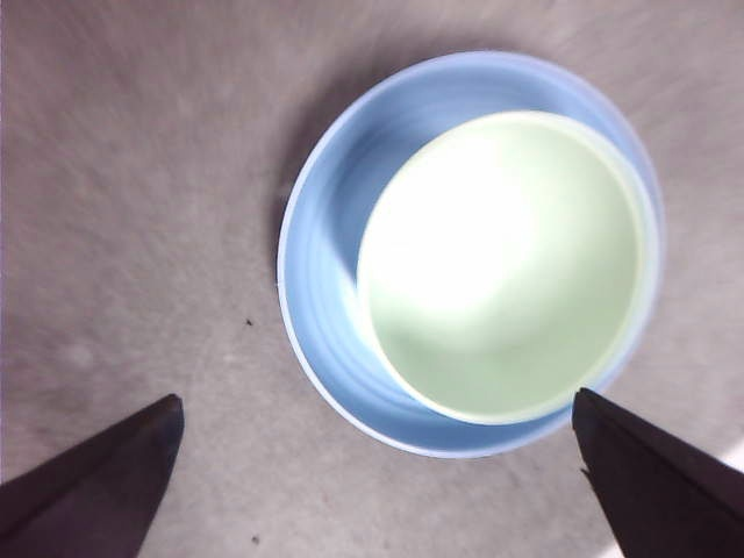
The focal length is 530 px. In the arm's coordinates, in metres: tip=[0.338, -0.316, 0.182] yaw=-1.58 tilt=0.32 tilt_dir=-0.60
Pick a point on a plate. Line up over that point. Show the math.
Plate: at (327, 267)
Where the gripper would land: (329, 310)
Offset right in the picture ≈ -0.001 m
Offset up in the picture ≈ 0.022 m
Picture right, in the arm's axes = (cos(yaw), sin(yaw)) = (cos(-1.58), sin(-1.58)) = (-0.009, -1.000)
Picture up, in the arm's axes = (-sin(yaw), cos(yaw)) = (1.000, -0.009)
Move = offset right × picture right + offset up × picture up = -0.001 × (-0.009, -1.000) + 0.022 × (1.000, -0.009) = (0.022, 0.001) m
Target = tip + move = (0.338, -0.316) + (0.022, 0.001) = (0.360, -0.315) m
Distance to move = √(0.022² + 0.001²) = 0.022 m
Already lined up (within 0.02 m)? 0.022 ≥ 0.02, so no
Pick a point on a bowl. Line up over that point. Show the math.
Bowl: at (506, 262)
Where the gripper would land: (329, 310)
Offset right in the picture ≈ 0.098 m
Offset up in the picture ≈ 0.023 m
Picture right, in the arm's axes = (cos(yaw), sin(yaw)) = (cos(-1.58), sin(-1.58)) = (-0.009, -1.000)
Picture up, in the arm's axes = (-sin(yaw), cos(yaw)) = (1.000, -0.009)
Move = offset right × picture right + offset up × picture up = 0.098 × (-0.009, -1.000) + 0.023 × (1.000, -0.009) = (0.022, -0.098) m
Target = tip + move = (0.338, -0.316) + (0.022, -0.098) = (0.360, -0.414) m
Distance to move = √(0.022² + (-0.098)²) = 0.100 m
Already lined up (within 0.02 m)? 0.100 ≥ 0.02, so no
